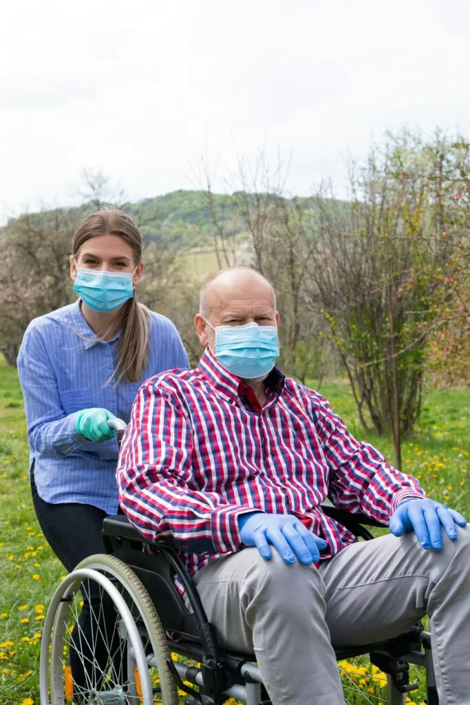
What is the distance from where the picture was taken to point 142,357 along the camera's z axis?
117 inches

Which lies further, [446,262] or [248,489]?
[446,262]

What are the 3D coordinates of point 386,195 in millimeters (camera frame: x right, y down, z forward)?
(1694, -1759, 8617)

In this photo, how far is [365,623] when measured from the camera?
85.7 inches

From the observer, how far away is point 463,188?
5891mm

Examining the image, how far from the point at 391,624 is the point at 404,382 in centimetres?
686

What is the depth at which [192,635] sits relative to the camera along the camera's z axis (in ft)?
7.25

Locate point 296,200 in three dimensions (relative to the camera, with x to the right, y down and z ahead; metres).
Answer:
(0.84, -2.06, 10.41)

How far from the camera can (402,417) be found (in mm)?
8891

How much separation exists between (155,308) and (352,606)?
19591 mm

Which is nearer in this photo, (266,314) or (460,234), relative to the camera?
(266,314)

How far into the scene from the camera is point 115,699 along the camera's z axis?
2490mm

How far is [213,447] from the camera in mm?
2395

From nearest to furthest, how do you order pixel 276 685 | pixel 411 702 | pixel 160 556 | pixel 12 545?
pixel 276 685 < pixel 160 556 < pixel 411 702 < pixel 12 545

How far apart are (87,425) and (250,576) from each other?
0.88 m

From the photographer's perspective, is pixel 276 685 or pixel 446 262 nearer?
pixel 276 685

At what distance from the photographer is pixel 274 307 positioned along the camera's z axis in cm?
277

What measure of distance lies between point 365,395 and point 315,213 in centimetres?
236

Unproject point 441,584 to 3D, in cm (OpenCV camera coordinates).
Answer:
(55, 61, 204)

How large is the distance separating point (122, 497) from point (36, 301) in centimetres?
2793

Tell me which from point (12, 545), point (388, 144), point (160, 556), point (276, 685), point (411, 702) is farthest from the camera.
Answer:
point (388, 144)

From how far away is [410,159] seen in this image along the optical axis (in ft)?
39.4

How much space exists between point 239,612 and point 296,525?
0.28 m
